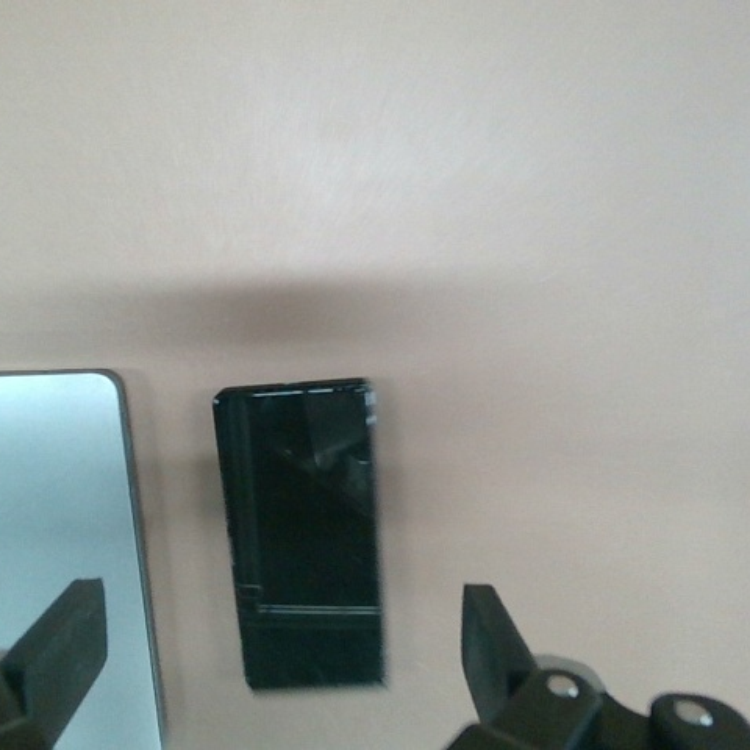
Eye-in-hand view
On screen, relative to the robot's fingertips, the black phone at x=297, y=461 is higher.
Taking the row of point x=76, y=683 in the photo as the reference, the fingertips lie above it.
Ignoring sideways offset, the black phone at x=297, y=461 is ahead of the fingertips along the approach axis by 117 mm.
